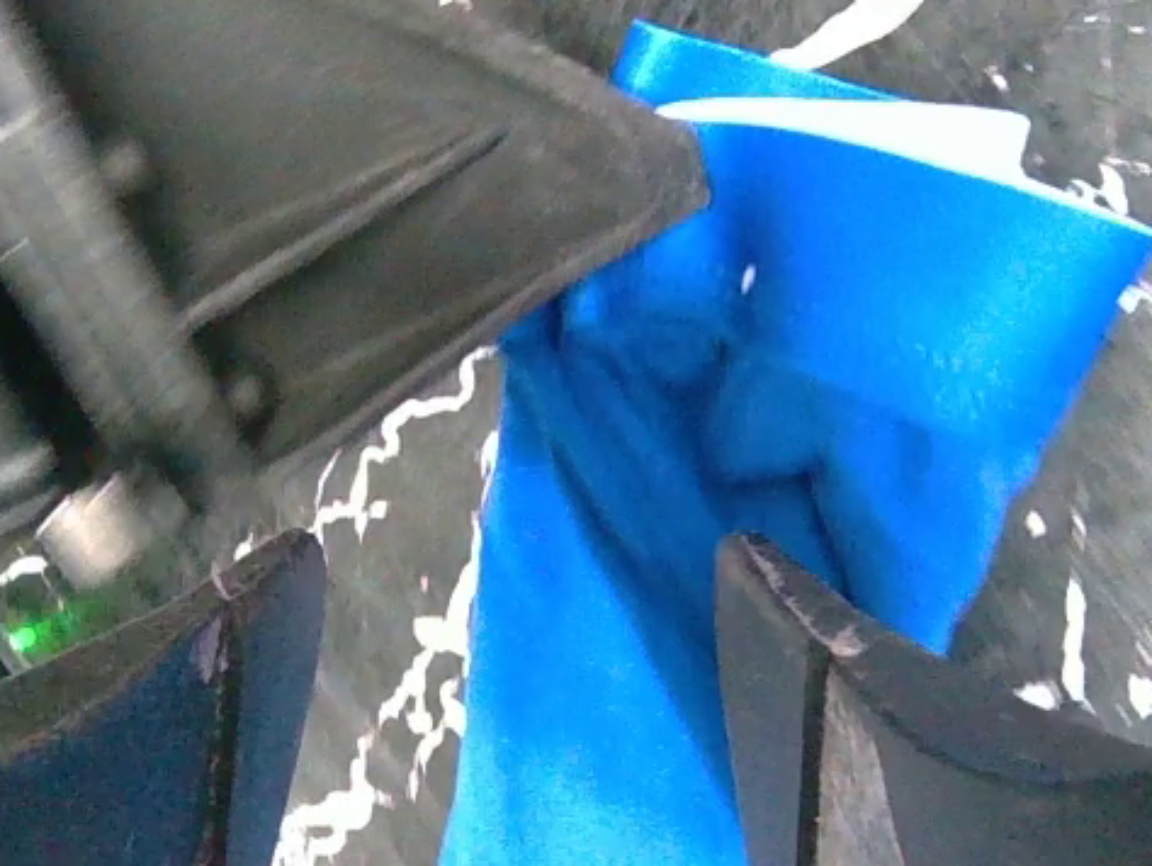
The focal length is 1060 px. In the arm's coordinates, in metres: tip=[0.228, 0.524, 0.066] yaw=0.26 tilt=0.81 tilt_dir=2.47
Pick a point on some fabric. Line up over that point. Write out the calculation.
Fabric: at (798, 380)
Going straight down, the gripper lands at: (608, 501)
Gap right in the picture ≈ 0.034 m
Gap up in the picture ≈ 0.025 m
Picture right, in the arm's axes = (cos(yaw), sin(yaw)) = (cos(0.26), sin(0.26)) = (0.966, 0.257)
Picture up, in the arm's axes = (-sin(yaw), cos(yaw)) = (-0.257, 0.966)
Move = gap right * picture right + gap up * picture up = 0.034 * (0.966, 0.257) + 0.025 * (-0.257, 0.966) = (0.026, 0.033) m
New position = tip + move = (0.228, 0.524) + (0.026, 0.033) = (0.254, 0.557) m
Length of the move = sqrt(0.026^2 + 0.033^2) = 0.042 m
Lined up before the move (within 0.02 m)? 0.042 >= 0.02, so no
